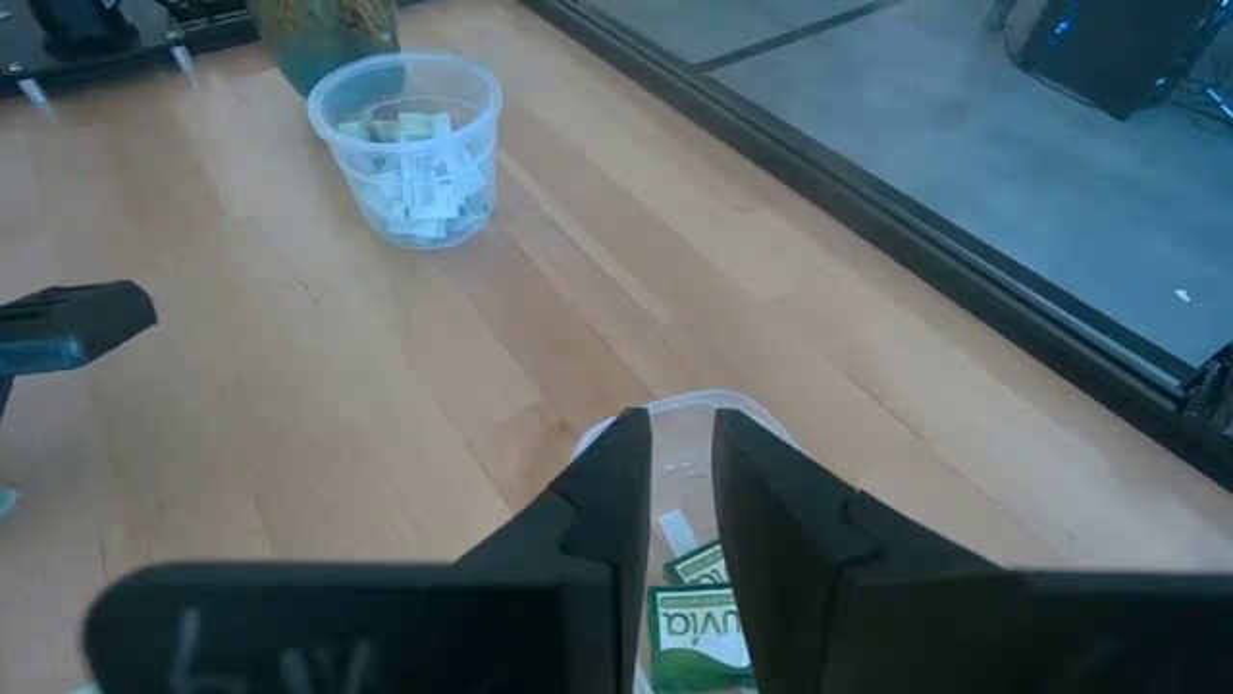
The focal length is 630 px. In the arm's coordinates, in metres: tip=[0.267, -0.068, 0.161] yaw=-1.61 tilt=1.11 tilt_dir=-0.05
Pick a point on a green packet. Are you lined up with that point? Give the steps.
Green packet: at (700, 656)
Going straight down, the gripper lands: below the picture
Offset right in the picture ~ 0.022 m
Offset up in the picture ~ 0.013 m
Picture right, in the arm's axes = (cos(yaw), sin(yaw)) = (cos(-1.61), sin(-1.61)) = (-0.039, -0.999)
Picture up, in the arm's axes = (-sin(yaw), cos(yaw)) = (0.999, -0.039)
Move = offset right * picture right + offset up * picture up = 0.022 * (-0.039, -0.999) + 0.013 * (0.999, -0.039) = (0.012, -0.022) m
Target = tip + move = (0.267, -0.068) + (0.012, -0.022) = (0.279, -0.090) m
Distance to move = sqrt(0.012**2 + (-0.022)**2) = 0.025 m
Lined up (within 0.02 m)? 0.025 >= 0.02, so no
